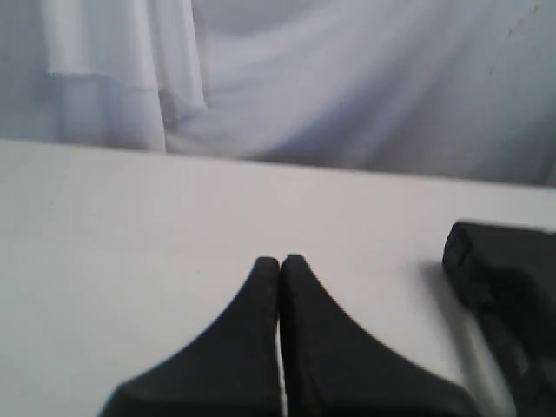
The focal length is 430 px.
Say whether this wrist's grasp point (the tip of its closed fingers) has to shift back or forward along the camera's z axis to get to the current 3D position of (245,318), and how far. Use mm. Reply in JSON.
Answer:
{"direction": "back", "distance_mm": 38}

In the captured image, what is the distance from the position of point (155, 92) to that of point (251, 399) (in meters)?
0.857

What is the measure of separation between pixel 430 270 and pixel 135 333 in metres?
0.313

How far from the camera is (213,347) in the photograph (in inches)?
2.77

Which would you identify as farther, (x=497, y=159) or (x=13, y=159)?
(x=497, y=159)

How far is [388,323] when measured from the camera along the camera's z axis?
403 millimetres

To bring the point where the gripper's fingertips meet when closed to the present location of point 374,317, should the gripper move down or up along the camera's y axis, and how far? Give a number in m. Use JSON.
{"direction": "down", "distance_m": 0.090}

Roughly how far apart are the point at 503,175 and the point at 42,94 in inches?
37.78

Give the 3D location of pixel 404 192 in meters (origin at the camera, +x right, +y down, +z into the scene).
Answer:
(0.191, 0.005, 0.638)

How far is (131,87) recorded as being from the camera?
32.75 inches

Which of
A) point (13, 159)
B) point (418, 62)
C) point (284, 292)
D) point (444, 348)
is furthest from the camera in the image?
point (418, 62)

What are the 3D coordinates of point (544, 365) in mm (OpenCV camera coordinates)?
(189, 124, 304)

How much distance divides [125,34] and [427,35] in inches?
21.72

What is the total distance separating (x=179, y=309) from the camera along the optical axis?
399 mm

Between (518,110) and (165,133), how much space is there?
721mm

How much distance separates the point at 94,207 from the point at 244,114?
427 mm

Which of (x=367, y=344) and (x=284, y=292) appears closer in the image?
(x=367, y=344)

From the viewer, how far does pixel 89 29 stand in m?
0.797

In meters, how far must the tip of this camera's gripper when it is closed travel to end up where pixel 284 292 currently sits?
0.025

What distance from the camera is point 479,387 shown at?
348 mm

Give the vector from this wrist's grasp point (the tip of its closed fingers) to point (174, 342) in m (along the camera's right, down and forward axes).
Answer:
(-0.088, 0.098, 0.245)

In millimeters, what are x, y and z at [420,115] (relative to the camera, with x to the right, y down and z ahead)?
(289, -148, 858)

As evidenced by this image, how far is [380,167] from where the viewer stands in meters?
0.918

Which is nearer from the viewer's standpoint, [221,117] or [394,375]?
[394,375]

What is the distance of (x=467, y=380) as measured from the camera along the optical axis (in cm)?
35.4

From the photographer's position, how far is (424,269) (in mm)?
478

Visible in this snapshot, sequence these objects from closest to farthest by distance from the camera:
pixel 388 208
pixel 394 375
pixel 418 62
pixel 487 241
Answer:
pixel 394 375, pixel 487 241, pixel 388 208, pixel 418 62
